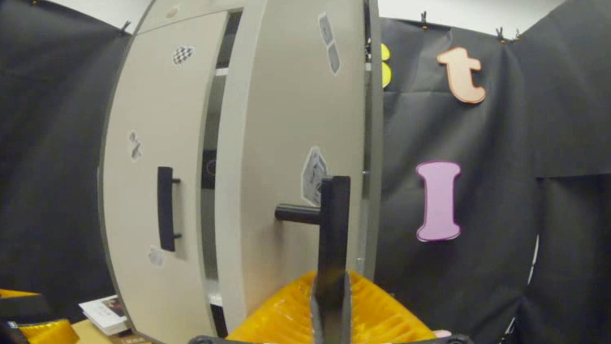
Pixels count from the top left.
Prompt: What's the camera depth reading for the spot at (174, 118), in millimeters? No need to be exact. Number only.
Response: 391

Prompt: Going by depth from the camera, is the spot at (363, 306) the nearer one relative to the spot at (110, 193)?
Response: Yes.

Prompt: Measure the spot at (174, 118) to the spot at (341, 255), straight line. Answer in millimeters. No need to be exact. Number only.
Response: 394

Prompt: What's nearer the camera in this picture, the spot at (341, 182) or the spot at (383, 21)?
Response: spot at (341, 182)

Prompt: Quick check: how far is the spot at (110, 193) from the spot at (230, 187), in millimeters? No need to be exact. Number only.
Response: 471

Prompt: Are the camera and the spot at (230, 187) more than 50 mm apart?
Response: Yes.

